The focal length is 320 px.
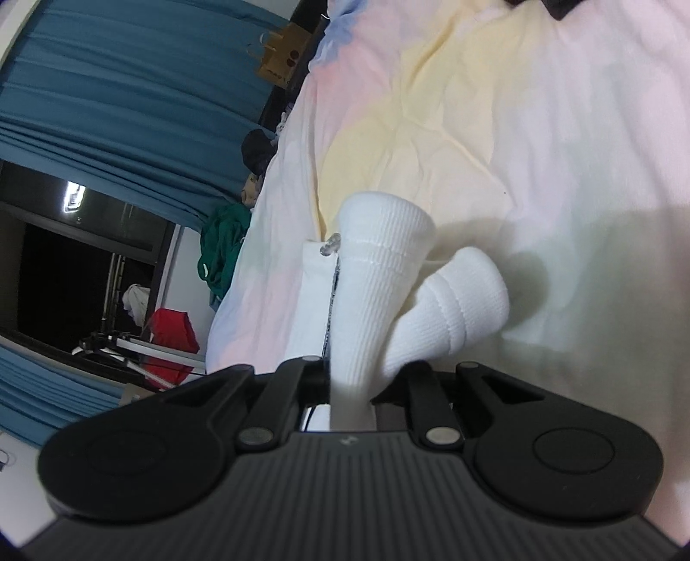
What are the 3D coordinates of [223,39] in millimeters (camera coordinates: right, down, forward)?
(-756, -1350, 1399)

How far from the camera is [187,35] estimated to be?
1286 mm

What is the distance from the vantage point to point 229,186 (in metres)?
1.612

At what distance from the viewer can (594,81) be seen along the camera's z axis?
0.400 ft

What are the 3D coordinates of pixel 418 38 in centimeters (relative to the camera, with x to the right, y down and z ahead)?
(7.7, -26.9, 29.5)

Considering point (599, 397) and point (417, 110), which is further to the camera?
point (417, 110)

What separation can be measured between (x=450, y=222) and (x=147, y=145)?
174.1cm

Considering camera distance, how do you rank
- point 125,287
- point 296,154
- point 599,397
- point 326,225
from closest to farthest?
point 599,397
point 326,225
point 296,154
point 125,287

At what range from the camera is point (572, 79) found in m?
0.136

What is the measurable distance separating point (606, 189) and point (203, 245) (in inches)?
60.84

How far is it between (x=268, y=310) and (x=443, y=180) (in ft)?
1.031

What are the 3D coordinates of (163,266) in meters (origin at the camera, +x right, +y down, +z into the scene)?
(-1.082, -0.023, 1.610)

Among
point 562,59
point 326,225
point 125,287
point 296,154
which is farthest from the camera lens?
point 125,287

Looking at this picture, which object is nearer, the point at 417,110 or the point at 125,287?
the point at 417,110

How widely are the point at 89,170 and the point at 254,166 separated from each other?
0.953 metres

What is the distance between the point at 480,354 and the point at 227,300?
1.821ft

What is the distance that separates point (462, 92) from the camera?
22.6 centimetres

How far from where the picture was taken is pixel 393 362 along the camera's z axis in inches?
3.58

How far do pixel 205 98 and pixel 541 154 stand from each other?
181.0 cm

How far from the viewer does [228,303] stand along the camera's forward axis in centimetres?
59.5

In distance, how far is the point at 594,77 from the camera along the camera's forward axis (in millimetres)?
121

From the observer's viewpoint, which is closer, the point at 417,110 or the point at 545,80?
the point at 545,80

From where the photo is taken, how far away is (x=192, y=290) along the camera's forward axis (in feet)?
5.518
